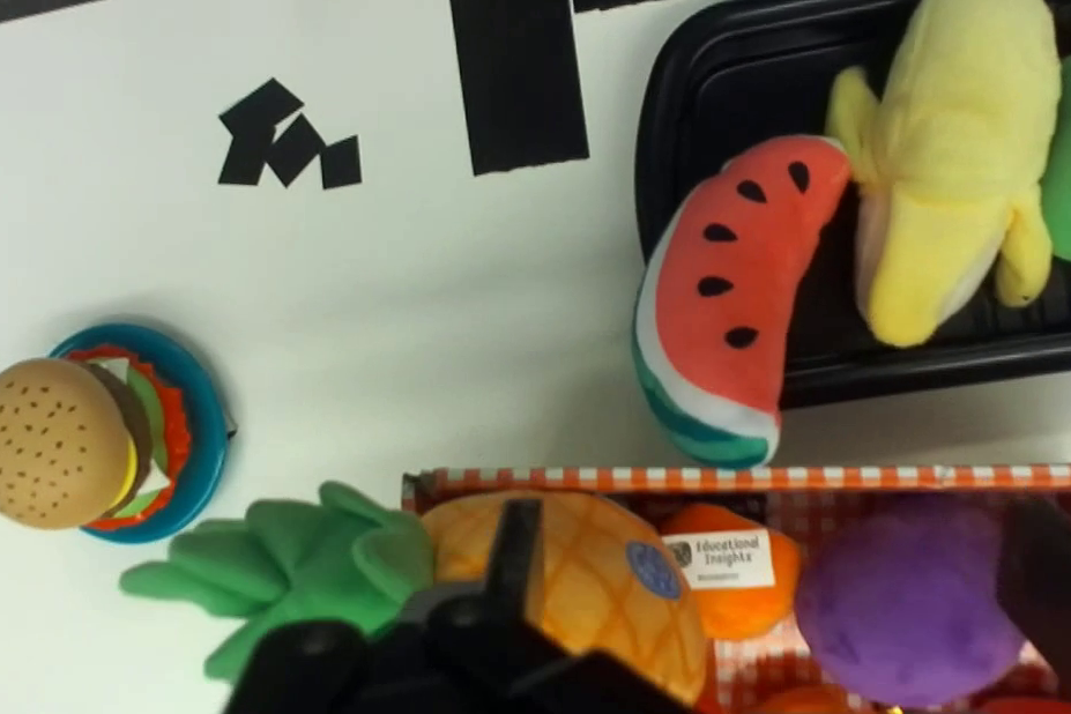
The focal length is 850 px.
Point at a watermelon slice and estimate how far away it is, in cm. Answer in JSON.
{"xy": [735, 250], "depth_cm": 26.9}
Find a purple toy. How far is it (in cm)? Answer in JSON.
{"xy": [909, 633], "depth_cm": 28.1}
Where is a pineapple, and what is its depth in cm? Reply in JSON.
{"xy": [617, 596], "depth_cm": 23.2}
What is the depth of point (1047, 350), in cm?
30.9
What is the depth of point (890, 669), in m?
0.285
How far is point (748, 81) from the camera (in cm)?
33.9
